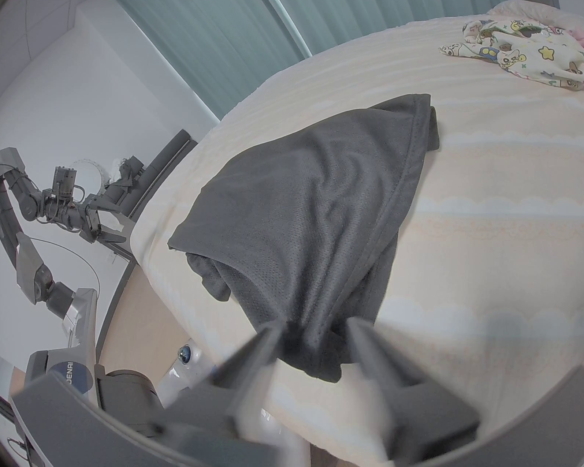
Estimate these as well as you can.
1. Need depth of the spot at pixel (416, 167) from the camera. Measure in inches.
Approximately 4.8 in
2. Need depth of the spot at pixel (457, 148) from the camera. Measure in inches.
Approximately 4.6 in
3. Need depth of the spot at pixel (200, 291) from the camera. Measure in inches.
Approximately 8.0 in
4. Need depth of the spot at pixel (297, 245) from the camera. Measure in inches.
Approximately 5.9 in
